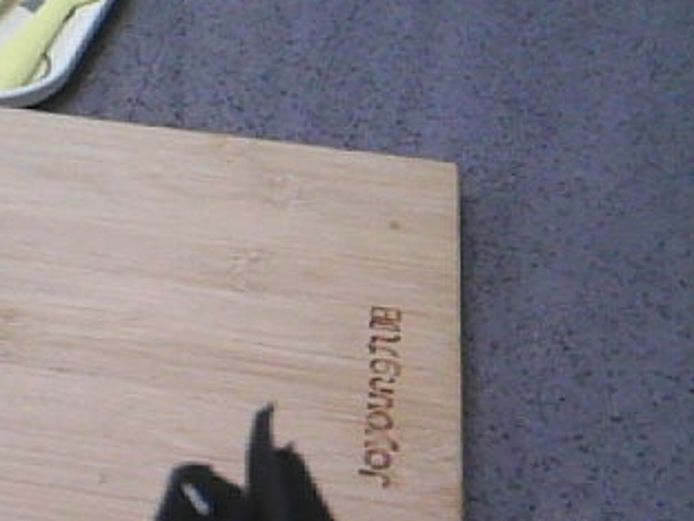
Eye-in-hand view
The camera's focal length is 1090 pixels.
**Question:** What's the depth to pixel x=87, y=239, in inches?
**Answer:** 14 in

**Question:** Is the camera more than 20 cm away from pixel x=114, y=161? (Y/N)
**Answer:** Y

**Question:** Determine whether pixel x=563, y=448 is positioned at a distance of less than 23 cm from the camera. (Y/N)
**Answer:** N

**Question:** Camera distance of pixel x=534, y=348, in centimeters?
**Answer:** 37 cm

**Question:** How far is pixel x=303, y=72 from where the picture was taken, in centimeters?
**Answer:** 49 cm

